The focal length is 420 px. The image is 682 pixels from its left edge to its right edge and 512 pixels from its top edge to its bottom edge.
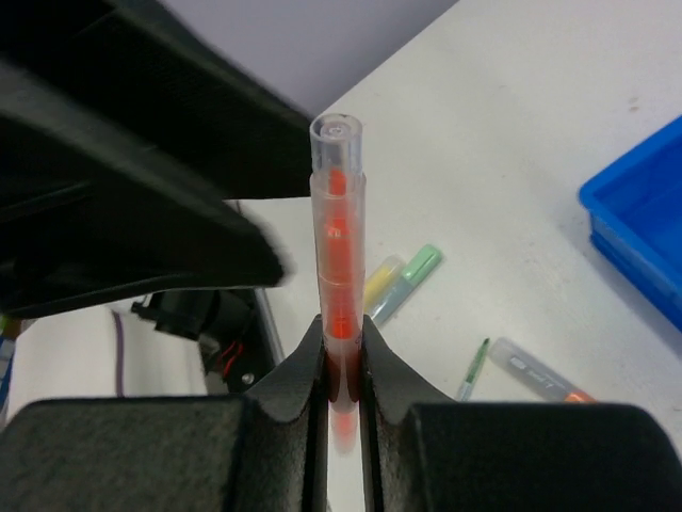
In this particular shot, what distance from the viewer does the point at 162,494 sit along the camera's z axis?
0.096 feet

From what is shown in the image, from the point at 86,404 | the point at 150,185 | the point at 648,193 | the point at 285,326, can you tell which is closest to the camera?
the point at 86,404

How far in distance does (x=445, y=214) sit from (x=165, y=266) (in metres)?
0.41

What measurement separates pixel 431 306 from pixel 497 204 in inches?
5.03

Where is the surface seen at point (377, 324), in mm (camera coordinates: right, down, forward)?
(30, 67, 451)

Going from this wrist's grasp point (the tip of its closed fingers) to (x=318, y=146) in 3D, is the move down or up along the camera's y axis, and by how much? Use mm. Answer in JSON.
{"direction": "up", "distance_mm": 40}

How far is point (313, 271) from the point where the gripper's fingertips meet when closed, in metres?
0.38

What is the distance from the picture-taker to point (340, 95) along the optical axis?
676mm

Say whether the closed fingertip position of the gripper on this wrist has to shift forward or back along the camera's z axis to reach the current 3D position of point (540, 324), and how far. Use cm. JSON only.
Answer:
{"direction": "forward", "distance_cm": 22.5}

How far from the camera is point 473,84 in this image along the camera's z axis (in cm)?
51.1

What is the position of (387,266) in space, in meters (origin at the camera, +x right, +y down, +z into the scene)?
(0.042, 0.004, 0.467)

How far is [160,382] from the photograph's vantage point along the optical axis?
594 millimetres

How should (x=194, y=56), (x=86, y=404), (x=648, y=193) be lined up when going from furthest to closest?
(x=648, y=193) → (x=194, y=56) → (x=86, y=404)

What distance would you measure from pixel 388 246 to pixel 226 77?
16.01 inches

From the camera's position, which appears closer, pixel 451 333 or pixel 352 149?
pixel 352 149

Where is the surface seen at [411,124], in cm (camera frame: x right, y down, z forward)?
(8.0, -17.7, 53.7)

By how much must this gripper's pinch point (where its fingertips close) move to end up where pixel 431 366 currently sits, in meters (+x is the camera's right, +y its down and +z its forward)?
(0.081, 0.084, 0.262)

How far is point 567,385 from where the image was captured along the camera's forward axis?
1.108ft

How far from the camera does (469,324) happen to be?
40.7 cm

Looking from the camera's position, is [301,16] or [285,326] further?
[301,16]

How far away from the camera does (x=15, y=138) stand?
68 millimetres

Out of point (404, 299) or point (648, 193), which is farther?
point (404, 299)

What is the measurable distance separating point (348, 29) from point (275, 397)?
637 mm

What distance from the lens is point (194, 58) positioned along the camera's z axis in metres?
0.09

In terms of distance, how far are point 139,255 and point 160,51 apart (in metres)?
0.04

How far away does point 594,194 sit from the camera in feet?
1.02

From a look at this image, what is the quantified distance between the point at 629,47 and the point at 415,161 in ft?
0.81
